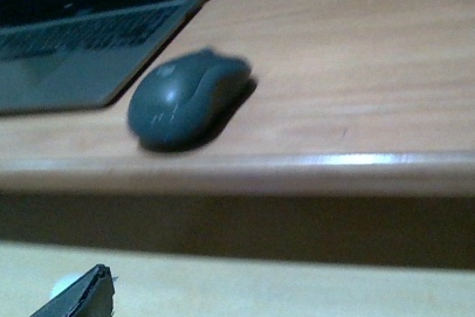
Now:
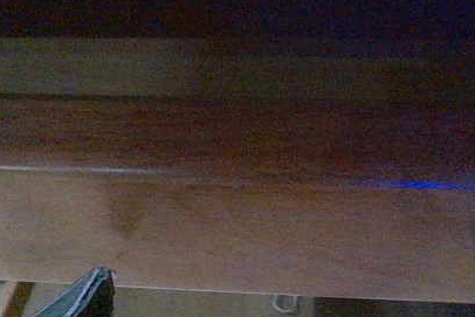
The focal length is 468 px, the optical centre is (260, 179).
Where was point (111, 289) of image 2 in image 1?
on the gripper
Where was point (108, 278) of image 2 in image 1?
on the gripper
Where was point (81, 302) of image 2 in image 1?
on the gripper
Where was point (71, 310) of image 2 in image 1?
on the gripper
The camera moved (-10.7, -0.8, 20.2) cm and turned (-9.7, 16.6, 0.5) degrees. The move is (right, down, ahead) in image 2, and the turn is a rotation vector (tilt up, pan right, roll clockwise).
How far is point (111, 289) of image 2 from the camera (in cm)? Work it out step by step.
Same point in image 1: it moves with the camera, so can't triangulate
Estimated depth: about 9.9 cm
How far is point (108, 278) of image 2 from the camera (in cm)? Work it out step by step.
Same point in image 1: it moves with the camera, so can't triangulate
Estimated depth: about 9.6 cm
